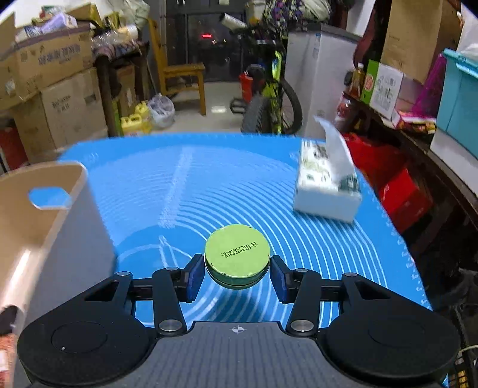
Could a hand that only just wraps around the tissue pack manage to wrap around the round green tin at (x=237, y=252)?
Answer:
Yes.
When grasped by the same hand, would the tissue pack stick out less far from the fingers than the round green tin at (x=237, y=252)?
Answer:
No.
